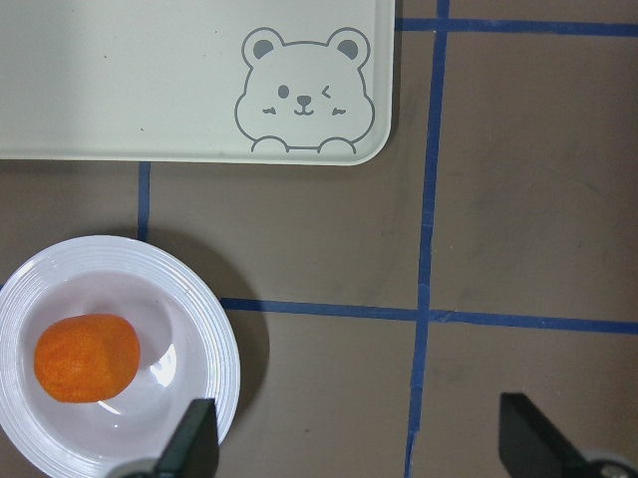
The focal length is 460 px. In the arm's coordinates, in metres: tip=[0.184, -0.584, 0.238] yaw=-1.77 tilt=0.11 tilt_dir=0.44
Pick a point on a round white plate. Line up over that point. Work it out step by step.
Round white plate: at (107, 274)
Where the gripper would land: (354, 299)
Offset right in the image: about -0.206 m
Offset up in the image: about 0.028 m
Image right, in the arm's axes = (cos(yaw), sin(yaw)) = (cos(-1.77), sin(-1.77)) = (-0.198, -0.980)
Image up, in the arm's axes = (-sin(yaw), cos(yaw)) = (0.980, -0.198)
Move = offset right * image right + offset up * image up = -0.206 * (-0.198, -0.980) + 0.028 * (0.980, -0.198) = (0.068, 0.196) m
New position = tip + move = (0.184, -0.584) + (0.068, 0.196) = (0.252, -0.388) m
Length of the move = sqrt(0.068^2 + 0.196^2) = 0.207 m
Lined up to begin with (within 0.02 m)? 0.207 >= 0.02, so no
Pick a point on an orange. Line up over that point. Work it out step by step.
Orange: at (87, 354)
Where the gripper would land: (354, 299)
Offset right in the image: about -0.202 m
Offset up in the image: about -0.029 m
Image right, in the arm's axes = (cos(yaw), sin(yaw)) = (cos(-1.77), sin(-1.77)) = (-0.198, -0.980)
Image up, in the arm's axes = (-sin(yaw), cos(yaw)) = (0.980, -0.198)
Move = offset right * image right + offset up * image up = -0.202 * (-0.198, -0.980) + (-0.029) * (0.980, -0.198) = (0.012, 0.204) m
New position = tip + move = (0.184, -0.584) + (0.012, 0.204) = (0.196, -0.380) m
Length of the move = sqrt(0.012^2 + 0.204^2) = 0.204 m
Lined up to begin with (within 0.02 m)? 0.204 >= 0.02, so no
